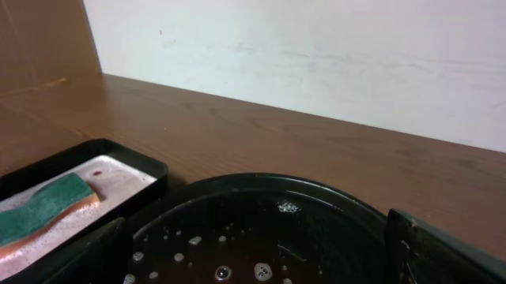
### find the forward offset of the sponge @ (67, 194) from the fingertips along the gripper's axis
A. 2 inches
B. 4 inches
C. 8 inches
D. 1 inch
C. 8 inches

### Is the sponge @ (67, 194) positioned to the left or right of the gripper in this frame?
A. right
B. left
B. left

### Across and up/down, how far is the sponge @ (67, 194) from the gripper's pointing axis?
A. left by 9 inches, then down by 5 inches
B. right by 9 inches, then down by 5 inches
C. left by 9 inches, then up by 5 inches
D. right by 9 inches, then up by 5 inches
A. left by 9 inches, then down by 5 inches

